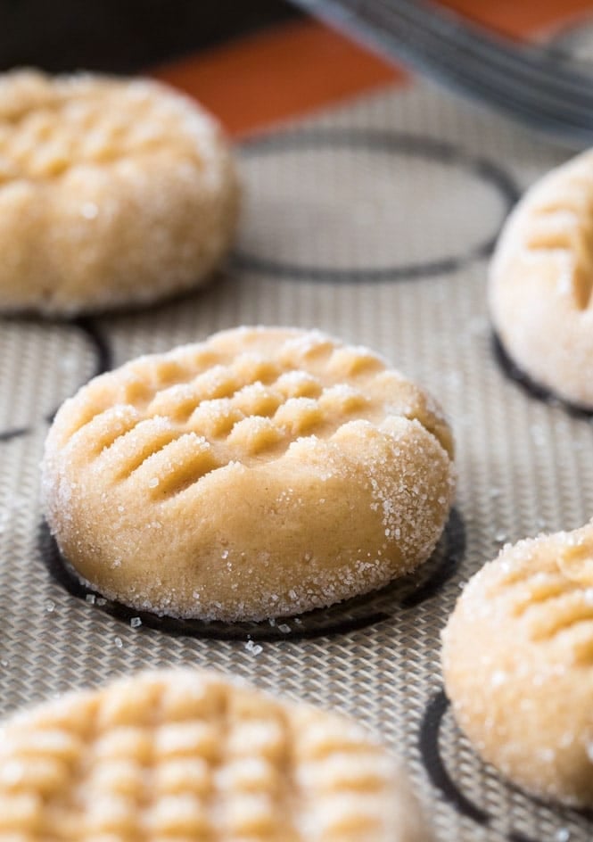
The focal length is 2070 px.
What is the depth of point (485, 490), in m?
0.240
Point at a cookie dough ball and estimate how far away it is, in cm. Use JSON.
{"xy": [246, 477], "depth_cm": 21.1}
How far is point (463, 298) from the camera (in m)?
0.283
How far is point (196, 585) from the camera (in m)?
0.212
